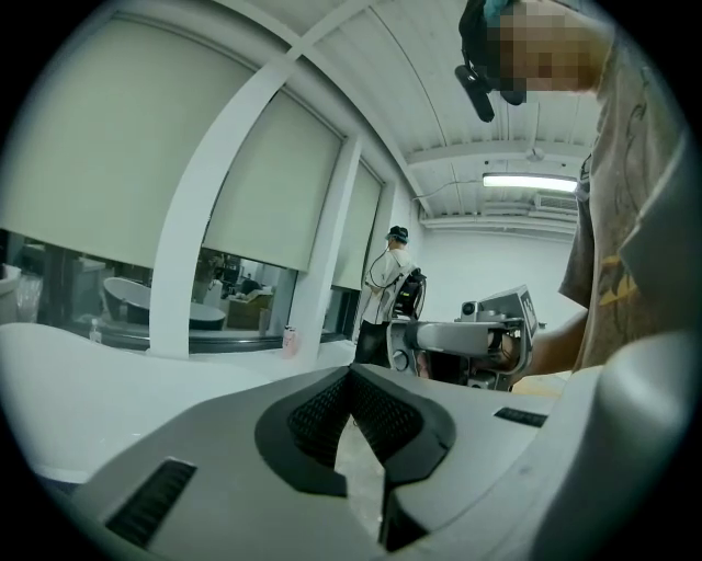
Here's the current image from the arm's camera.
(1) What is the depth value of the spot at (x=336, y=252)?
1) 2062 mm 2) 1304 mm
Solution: 2) 1304 mm
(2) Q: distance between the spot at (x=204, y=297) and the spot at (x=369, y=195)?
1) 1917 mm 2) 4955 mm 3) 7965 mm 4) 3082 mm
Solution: 1) 1917 mm
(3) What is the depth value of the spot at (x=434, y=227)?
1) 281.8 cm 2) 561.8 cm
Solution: 1) 281.8 cm
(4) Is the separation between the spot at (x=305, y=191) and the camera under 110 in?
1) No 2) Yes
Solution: 2) Yes
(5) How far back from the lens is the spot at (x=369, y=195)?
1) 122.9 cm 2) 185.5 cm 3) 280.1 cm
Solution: 2) 185.5 cm
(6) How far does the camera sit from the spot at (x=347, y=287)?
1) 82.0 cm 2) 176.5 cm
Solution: 2) 176.5 cm
